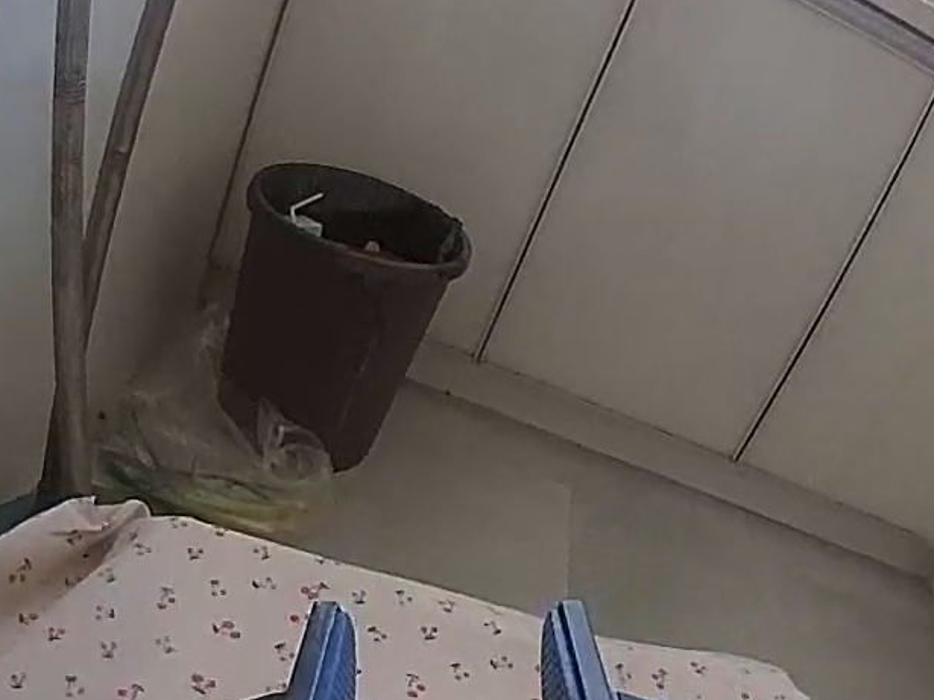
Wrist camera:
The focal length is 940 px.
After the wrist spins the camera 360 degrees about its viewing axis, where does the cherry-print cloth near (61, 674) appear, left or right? left
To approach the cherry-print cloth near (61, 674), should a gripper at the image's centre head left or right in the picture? left
